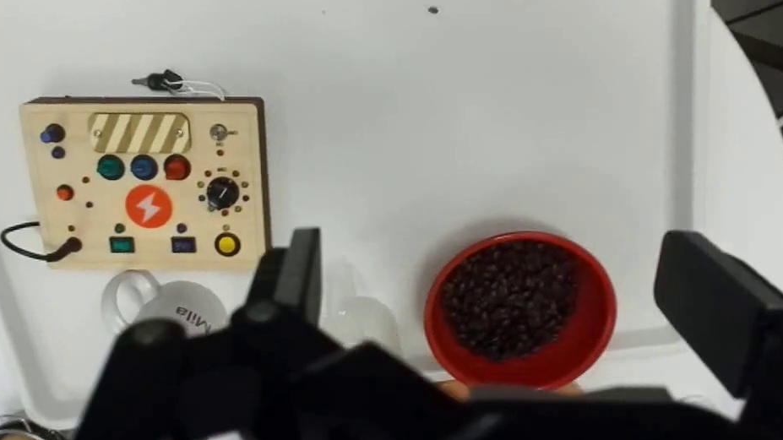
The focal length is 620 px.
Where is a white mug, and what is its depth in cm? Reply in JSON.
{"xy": [179, 301], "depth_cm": 54.9}
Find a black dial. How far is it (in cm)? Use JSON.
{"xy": [220, 187], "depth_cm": 51.3}
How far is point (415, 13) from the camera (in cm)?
50.3
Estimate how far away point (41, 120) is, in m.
0.504
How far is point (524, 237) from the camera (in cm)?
50.6
